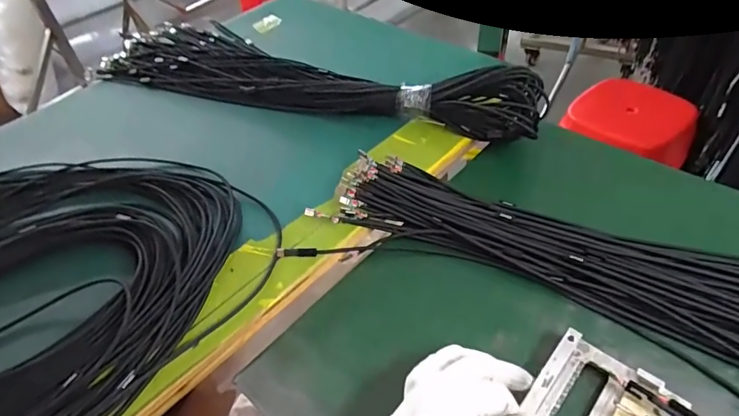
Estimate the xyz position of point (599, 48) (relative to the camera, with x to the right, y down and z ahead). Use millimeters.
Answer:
(867, -602, 1722)

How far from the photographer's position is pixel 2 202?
56.0cm

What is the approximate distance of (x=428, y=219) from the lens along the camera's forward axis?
49.1 centimetres

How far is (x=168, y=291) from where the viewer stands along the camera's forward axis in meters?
0.440

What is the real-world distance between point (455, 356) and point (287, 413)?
0.148 m

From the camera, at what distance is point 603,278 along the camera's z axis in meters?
0.429

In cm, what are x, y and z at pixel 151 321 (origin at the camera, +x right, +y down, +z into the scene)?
(-20.1, 10.5, 42.2)

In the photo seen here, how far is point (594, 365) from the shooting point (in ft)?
1.261

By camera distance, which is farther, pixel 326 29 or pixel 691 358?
pixel 326 29

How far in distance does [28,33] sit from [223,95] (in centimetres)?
166.4

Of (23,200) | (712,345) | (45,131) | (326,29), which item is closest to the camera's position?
(712,345)

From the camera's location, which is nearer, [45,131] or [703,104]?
[45,131]

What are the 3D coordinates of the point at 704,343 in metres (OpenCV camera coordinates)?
(0.284, 0.115, 0.387)

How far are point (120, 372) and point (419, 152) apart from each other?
39.2 cm

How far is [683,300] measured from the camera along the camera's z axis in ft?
1.333

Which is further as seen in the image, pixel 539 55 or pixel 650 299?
pixel 539 55

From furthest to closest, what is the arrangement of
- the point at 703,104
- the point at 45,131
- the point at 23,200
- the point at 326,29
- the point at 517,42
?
the point at 517,42, the point at 703,104, the point at 326,29, the point at 45,131, the point at 23,200

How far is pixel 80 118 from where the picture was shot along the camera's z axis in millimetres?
698

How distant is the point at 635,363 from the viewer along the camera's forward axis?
15.24 inches

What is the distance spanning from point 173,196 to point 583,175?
1.852 ft

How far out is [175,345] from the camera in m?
0.417

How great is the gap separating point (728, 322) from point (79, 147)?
2.730 feet

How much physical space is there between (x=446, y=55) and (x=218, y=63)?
21.19 inches
